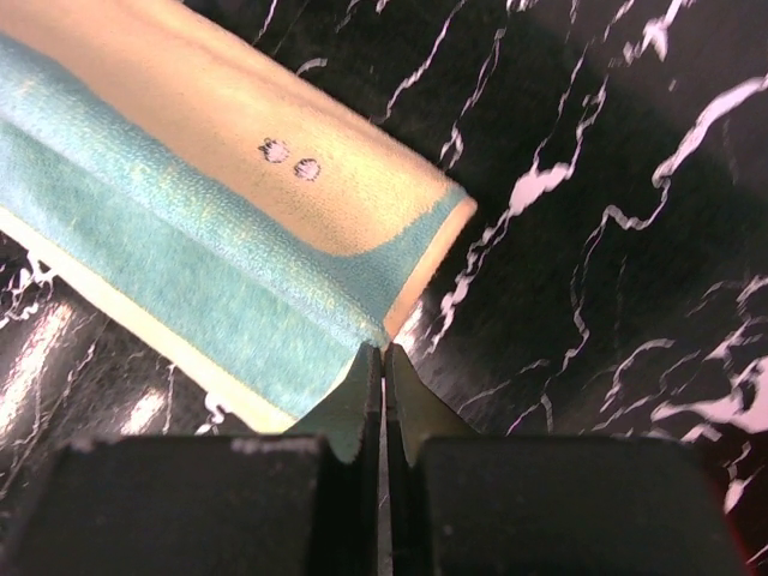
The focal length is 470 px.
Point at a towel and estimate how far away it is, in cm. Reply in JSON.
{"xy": [225, 209], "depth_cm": 16.6}
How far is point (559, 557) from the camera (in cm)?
2.9
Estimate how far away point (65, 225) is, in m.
0.227
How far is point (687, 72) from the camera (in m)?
0.177
